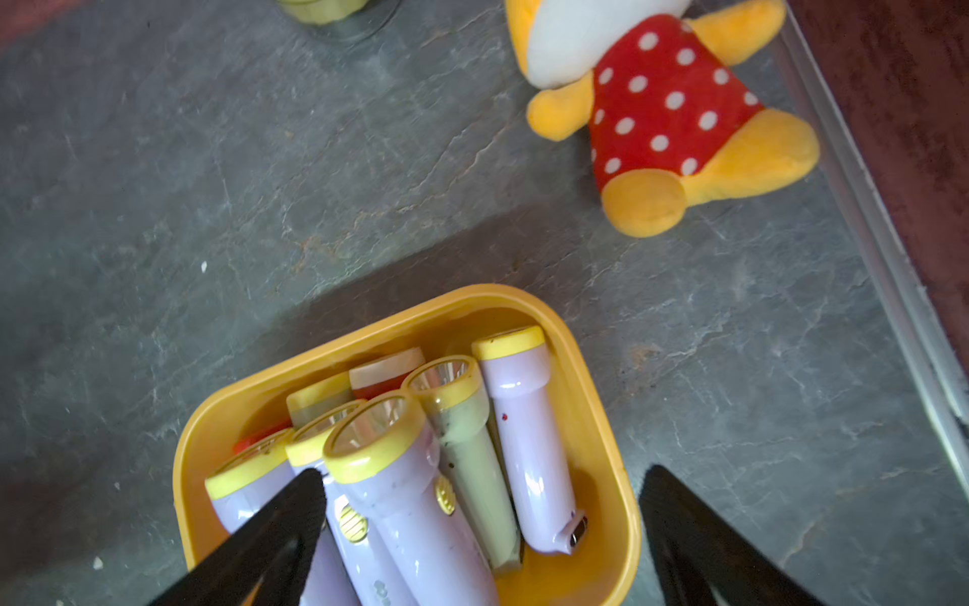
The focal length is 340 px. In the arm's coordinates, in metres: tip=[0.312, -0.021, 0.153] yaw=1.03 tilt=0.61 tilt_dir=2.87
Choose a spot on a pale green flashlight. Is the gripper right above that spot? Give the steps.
Pale green flashlight: at (466, 446)
Going straight down, the gripper lands at: (513, 413)
Offset right in the image ~ -0.025 m
Offset up in the image ~ -0.014 m
Image right, in the arm's axes = (cos(yaw), sin(yaw)) = (cos(1.03), sin(1.03)) = (0.515, 0.857)
Image up, in the arm's axes = (-sin(yaw), cos(yaw)) = (-0.857, 0.515)
Move = offset right * image right + offset up * image up = -0.025 * (0.515, 0.857) + (-0.014) * (-0.857, 0.515) = (-0.001, -0.029) m
Target = tip + move = (0.312, -0.021) + (-0.001, -0.029) = (0.311, -0.050) m
Length of the move = sqrt((-0.001)**2 + (-0.029)**2) = 0.029 m
Lined up (within 0.02 m)? 0.029 >= 0.02, so no
